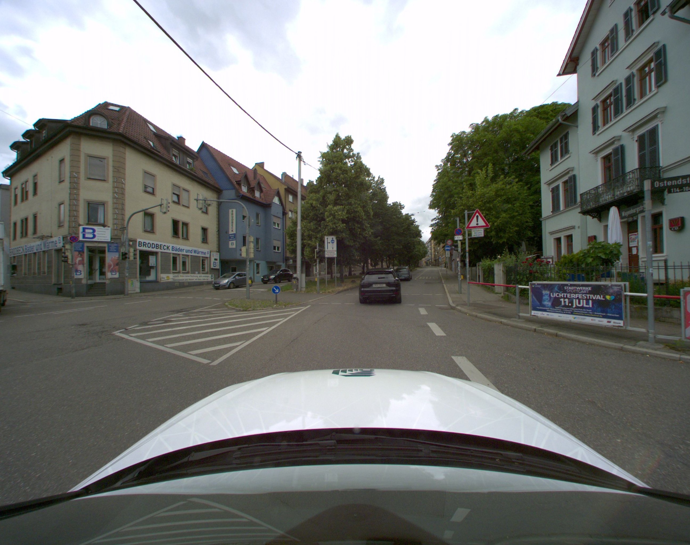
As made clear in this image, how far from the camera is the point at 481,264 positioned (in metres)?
18.2

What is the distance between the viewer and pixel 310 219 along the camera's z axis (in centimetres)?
2131

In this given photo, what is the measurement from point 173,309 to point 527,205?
2783cm

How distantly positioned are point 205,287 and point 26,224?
1588 centimetres

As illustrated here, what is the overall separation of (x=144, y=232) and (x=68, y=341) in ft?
61.1

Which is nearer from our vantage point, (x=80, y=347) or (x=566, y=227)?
(x=80, y=347)

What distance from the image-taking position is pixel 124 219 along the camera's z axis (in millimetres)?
19376

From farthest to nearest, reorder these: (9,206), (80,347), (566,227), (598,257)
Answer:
1. (9,206)
2. (566,227)
3. (598,257)
4. (80,347)

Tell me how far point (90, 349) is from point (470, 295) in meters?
14.4

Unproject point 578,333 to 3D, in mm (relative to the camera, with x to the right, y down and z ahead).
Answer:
(5175, 1382, 5832)

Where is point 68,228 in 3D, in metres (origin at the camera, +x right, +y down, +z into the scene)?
(-19.62, -2.93, 17.98)

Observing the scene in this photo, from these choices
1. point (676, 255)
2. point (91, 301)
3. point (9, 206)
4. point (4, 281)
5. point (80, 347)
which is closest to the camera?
point (80, 347)

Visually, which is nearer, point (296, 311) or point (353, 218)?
point (296, 311)

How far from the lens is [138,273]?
66.7 ft

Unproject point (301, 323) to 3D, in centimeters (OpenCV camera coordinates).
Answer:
(-145, 156, 771)

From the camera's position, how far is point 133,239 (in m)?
19.9

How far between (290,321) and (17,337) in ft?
21.2

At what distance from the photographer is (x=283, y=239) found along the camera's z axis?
128 ft

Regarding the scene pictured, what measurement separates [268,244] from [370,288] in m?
26.8

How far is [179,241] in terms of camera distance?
80.2 feet

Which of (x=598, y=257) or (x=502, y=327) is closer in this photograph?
(x=502, y=327)

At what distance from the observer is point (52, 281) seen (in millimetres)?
19291

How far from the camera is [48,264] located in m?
19.7
